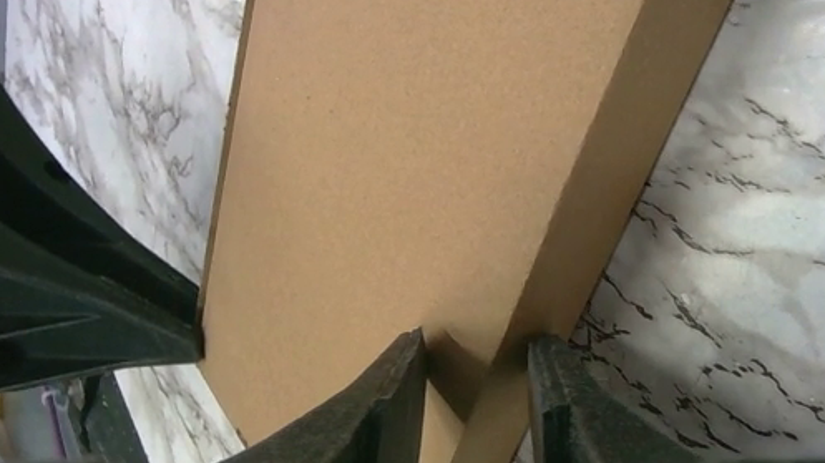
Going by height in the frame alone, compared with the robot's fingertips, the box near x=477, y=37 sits higher.
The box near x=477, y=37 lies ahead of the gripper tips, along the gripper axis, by 35 mm.
